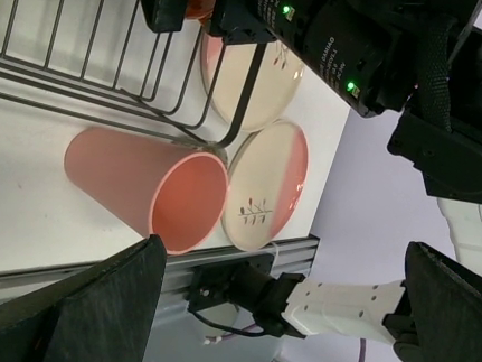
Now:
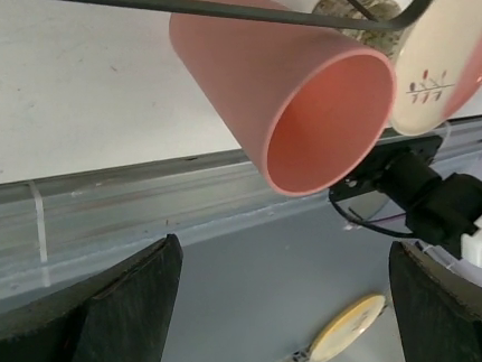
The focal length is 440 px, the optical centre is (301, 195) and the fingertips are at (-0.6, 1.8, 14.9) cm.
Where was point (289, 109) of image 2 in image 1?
[162, 190]
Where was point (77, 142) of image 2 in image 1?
out of view
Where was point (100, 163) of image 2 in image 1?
out of view
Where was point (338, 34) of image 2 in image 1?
[187, 148]
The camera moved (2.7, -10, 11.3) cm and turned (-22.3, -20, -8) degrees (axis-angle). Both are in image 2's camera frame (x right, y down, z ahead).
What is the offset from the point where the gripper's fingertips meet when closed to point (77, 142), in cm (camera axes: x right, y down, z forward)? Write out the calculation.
In image 1: out of view, so can't triangulate
Depth: about 28.4 cm
Right of the camera = (x - centre x) * depth / focal length = (77 - 301) * 28.4 / 440 = -14.5 cm
Down from the camera = (y - centre y) * depth / focal length = (142 - 195) * 28.4 / 440 = -3.4 cm
From the fingertips = (right, down, depth) - fingertips = (-14.5, -3.4, 28.4) - (-0.6, 1.8, 14.9) = (-13.9, -5.2, 13.5) cm
Between the fingers? no
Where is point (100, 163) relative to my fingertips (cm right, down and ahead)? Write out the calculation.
In image 1: out of view, so can't triangulate
Depth: about 30.4 cm
Right of the camera: about -14.1 cm
Down from the camera: about -2.3 cm
From the fingertips = (right, down, depth) - fingertips = (-14.1, -2.3, 30.4) - (-0.6, 1.8, 14.9) = (-13.5, -4.1, 15.5) cm
Between the fingers? no
